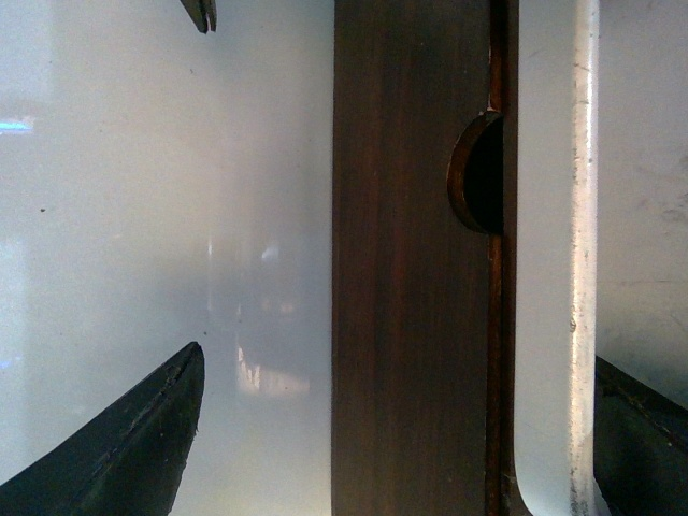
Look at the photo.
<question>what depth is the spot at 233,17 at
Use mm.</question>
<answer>about 208 mm</answer>
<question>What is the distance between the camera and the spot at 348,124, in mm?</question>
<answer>about 218 mm</answer>
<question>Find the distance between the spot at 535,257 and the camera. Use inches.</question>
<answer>about 3.3 in</answer>
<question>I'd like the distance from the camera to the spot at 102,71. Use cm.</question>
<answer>about 18.2 cm</answer>
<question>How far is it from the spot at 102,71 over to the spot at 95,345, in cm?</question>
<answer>about 11.8 cm</answer>
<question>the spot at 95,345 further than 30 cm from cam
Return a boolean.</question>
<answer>false</answer>
